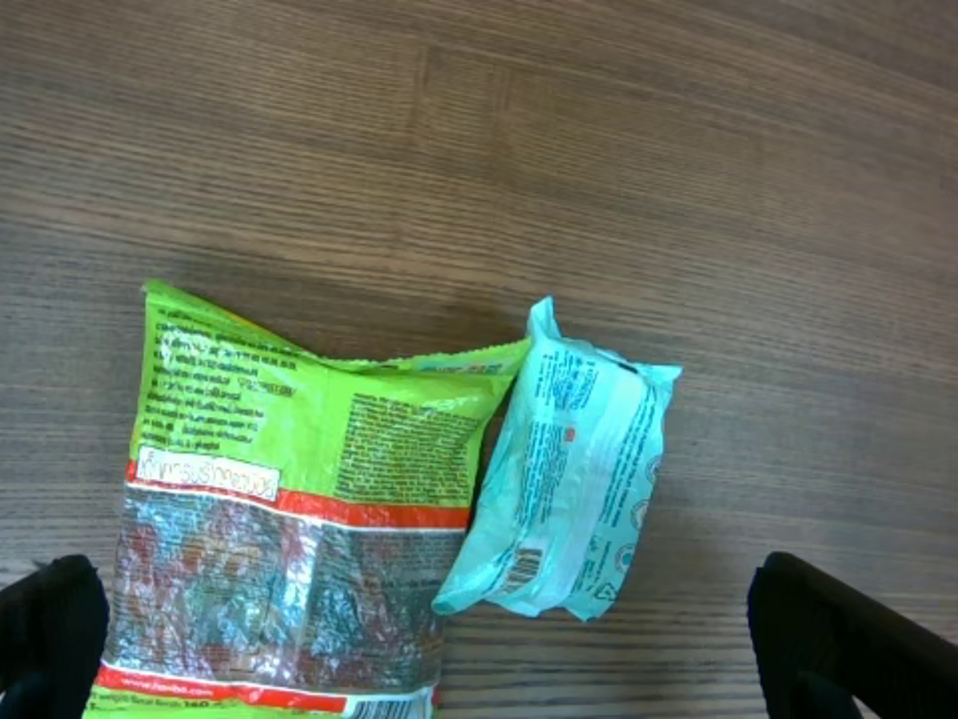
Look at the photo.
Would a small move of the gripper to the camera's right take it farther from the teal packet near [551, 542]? no
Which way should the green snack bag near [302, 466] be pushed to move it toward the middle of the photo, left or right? right
